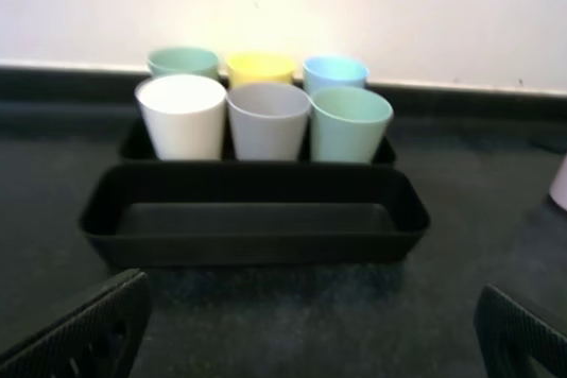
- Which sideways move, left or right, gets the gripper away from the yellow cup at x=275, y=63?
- Right
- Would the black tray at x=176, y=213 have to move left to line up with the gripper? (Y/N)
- N
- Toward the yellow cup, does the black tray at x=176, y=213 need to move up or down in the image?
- Up
